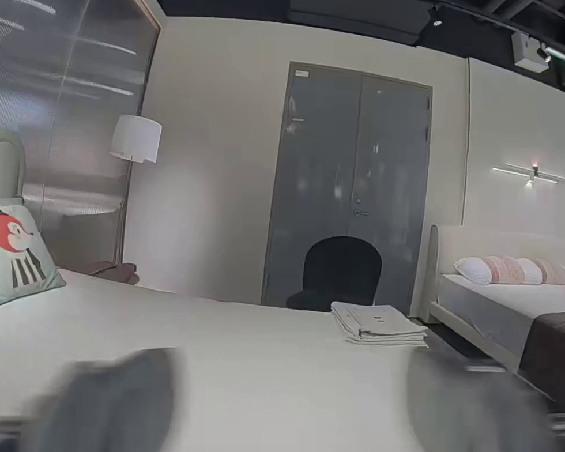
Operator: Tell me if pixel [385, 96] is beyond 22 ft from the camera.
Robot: No
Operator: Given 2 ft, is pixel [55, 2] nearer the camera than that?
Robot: No
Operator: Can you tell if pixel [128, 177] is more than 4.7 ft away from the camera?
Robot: Yes
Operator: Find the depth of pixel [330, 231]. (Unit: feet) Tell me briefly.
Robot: The distance from the camera to pixel [330, 231] is 9.7 ft.
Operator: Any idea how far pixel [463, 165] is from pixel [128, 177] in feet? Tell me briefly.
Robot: The vector from pixel [463, 165] to pixel [128, 177] has a length of 10.7 ft.
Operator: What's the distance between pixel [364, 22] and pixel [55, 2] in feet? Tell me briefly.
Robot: The estimated distance from pixel [55, 2] to pixel [364, 22] is 8.7 ft.
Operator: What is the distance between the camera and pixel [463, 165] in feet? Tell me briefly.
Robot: The distance between the lens and pixel [463, 165] is 9.6 ft.
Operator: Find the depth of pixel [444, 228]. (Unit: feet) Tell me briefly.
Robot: Measured from the camera, pixel [444, 228] is 9.1 ft away.
